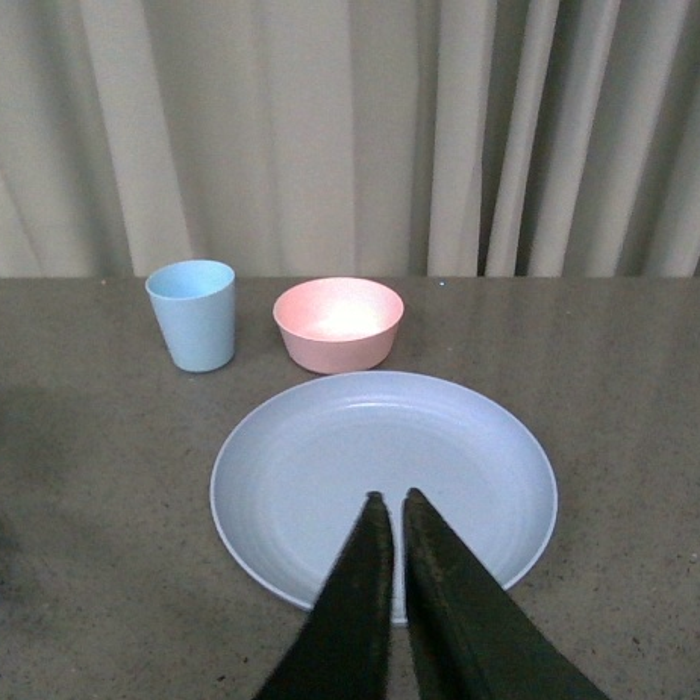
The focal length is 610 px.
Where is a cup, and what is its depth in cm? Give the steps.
Position in the image: (208, 340)
Edges: (190, 261), (190, 370)
Apparent size = 370 - 261 = 109 px
True size ~ 10.1 cm
Distance = focal length * true size / apparent size = 610 * 10.1 / 109 = 56.5 cm
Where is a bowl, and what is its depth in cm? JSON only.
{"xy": [338, 321], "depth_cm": 60.1}
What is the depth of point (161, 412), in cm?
50.3
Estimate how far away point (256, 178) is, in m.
0.678
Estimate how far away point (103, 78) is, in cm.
58.5
